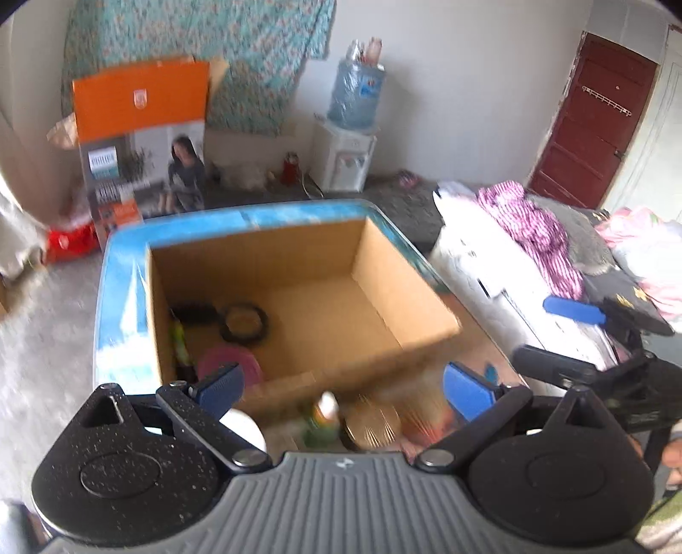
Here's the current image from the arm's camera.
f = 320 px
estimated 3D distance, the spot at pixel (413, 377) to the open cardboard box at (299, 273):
229 millimeters
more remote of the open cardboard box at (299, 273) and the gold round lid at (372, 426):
The open cardboard box
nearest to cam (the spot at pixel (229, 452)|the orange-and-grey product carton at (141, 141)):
The spot at pixel (229, 452)
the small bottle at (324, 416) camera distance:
271 millimeters
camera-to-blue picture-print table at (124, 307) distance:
391 millimeters
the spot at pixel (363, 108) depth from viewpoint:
1478 millimeters
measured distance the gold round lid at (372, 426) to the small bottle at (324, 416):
67 millimeters
